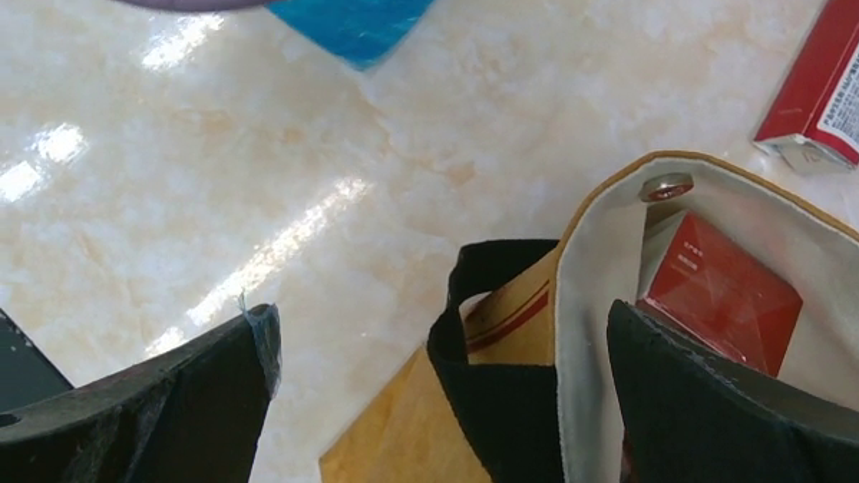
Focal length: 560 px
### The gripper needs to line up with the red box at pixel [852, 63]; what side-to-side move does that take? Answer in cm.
24.8 centimeters right.

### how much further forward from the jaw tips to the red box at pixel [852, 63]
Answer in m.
0.224 meters.

